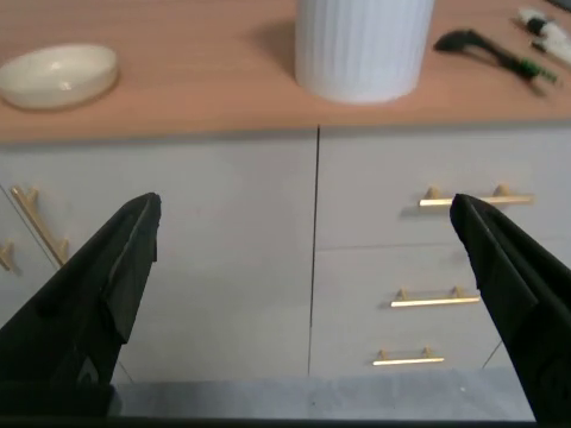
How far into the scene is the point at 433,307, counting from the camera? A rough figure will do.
0.62 m
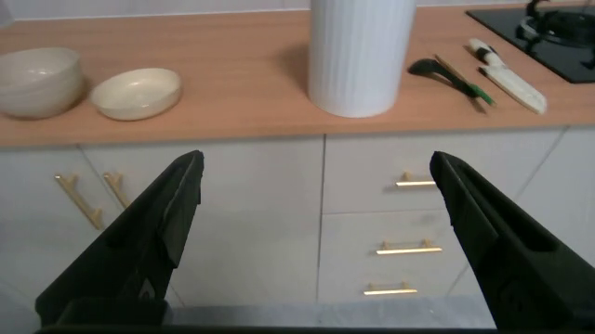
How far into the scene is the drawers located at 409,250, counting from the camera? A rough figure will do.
0.62 m
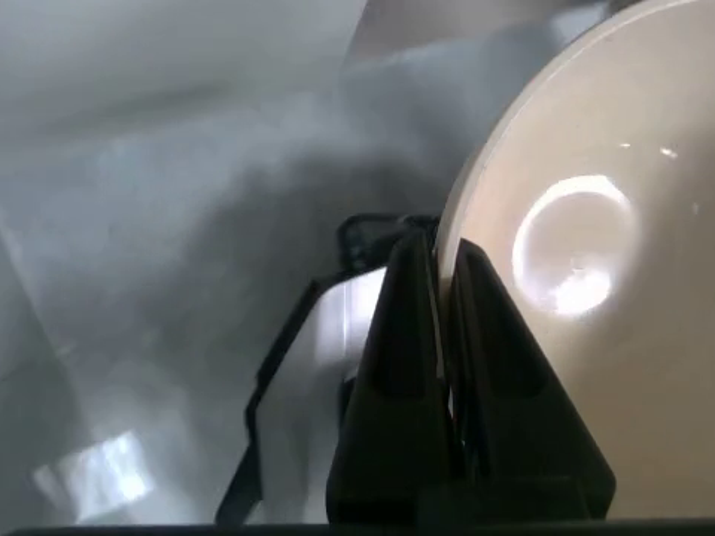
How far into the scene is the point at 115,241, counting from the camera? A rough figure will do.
0.62 m
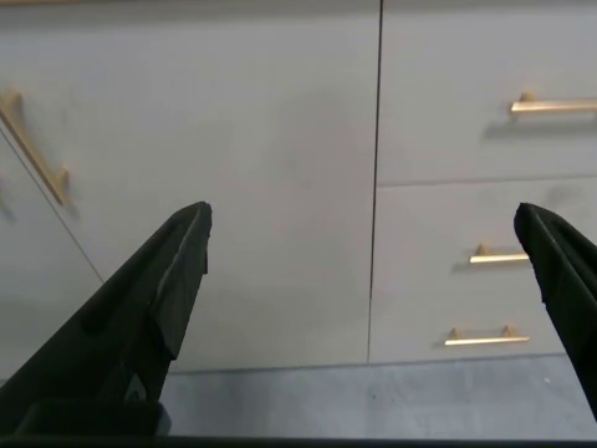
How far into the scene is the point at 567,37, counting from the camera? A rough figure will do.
0.31 m
